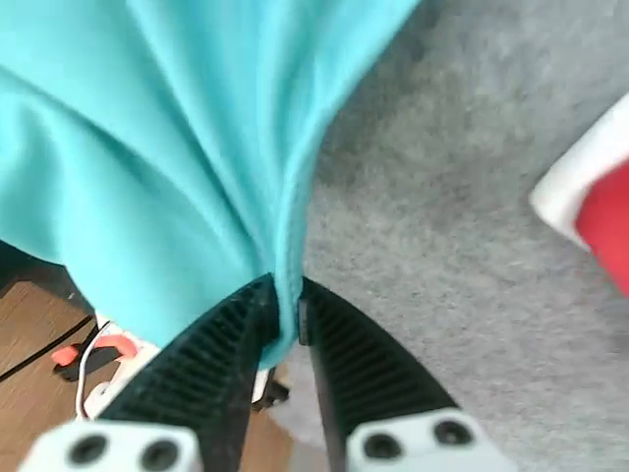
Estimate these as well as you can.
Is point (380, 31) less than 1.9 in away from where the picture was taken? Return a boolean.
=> False
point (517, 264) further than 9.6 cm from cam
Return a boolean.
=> True
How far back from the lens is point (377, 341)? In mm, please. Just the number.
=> 103
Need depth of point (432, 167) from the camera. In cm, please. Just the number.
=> 16.0
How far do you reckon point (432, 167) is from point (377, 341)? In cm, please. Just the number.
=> 8.0
